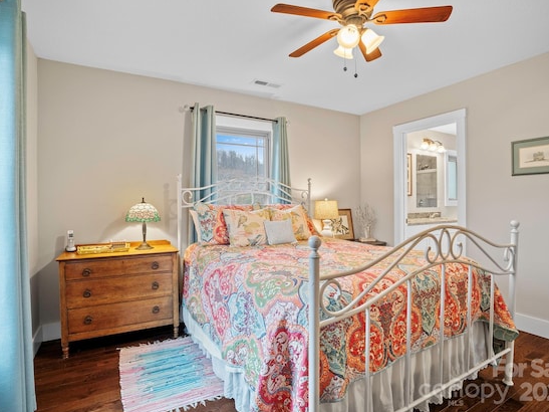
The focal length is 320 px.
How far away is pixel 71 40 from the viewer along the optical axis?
2.57 meters

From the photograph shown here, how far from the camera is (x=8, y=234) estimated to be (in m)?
1.55

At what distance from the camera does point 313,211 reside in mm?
4328

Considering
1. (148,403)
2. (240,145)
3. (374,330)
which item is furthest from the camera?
(240,145)

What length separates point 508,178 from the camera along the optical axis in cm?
314

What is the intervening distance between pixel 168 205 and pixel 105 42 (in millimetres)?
1573

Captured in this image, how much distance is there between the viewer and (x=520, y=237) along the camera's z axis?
306 centimetres

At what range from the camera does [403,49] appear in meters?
2.74

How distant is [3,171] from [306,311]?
5.26 feet

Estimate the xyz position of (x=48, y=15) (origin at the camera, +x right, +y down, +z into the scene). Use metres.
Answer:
(-1.60, -1.35, 2.24)

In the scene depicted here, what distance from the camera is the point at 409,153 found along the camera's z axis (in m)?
5.10

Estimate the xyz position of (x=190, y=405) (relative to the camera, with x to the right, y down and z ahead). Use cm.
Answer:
(-51, 121, 193)

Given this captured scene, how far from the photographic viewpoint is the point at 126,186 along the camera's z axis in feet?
10.5

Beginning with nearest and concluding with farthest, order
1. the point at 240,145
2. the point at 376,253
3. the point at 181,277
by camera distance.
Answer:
the point at 376,253 < the point at 181,277 < the point at 240,145

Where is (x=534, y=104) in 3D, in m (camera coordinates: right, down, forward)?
(2.42, -0.95, 2.93)

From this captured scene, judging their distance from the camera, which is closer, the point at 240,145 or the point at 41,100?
the point at 41,100

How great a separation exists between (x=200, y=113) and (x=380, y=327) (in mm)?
2850

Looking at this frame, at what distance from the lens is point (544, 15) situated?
2.25m

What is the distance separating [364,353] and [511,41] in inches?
110

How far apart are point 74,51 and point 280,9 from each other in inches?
80.1

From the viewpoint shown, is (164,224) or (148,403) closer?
(148,403)

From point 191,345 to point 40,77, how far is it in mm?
2754

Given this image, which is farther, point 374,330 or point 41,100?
point 41,100
